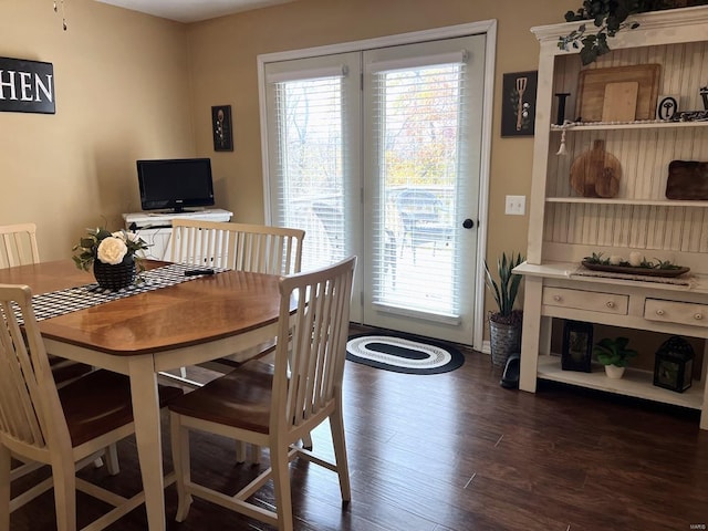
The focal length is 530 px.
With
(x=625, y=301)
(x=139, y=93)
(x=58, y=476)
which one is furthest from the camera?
(x=139, y=93)

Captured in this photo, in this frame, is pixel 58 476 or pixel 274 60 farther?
pixel 274 60

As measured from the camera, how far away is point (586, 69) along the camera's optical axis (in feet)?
9.52

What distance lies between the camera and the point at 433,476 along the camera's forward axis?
222 cm

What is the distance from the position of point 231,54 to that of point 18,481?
11.5ft

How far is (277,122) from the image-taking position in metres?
4.26

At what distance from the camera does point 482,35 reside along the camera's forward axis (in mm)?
3266

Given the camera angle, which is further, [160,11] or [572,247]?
[160,11]

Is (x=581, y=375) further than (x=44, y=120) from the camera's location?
No

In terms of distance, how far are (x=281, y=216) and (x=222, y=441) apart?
7.53ft

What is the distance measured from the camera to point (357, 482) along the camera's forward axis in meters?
2.17

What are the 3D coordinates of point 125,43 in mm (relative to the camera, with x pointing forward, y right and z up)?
(4188, -1817, 1764)

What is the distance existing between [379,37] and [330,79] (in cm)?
49

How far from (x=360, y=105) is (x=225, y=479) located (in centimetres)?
265

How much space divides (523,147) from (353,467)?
214cm

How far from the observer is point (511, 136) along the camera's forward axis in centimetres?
326

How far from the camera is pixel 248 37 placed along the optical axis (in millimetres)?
4301

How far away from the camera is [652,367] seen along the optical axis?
3018 mm

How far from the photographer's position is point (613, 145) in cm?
293

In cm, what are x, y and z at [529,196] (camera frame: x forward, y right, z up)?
(327, 109, 43)

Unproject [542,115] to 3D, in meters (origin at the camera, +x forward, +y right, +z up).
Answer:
(2.84, 1.02, 0.81)

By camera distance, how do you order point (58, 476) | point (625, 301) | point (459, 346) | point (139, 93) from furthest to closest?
point (139, 93) → point (459, 346) → point (625, 301) → point (58, 476)

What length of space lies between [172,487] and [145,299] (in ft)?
2.58
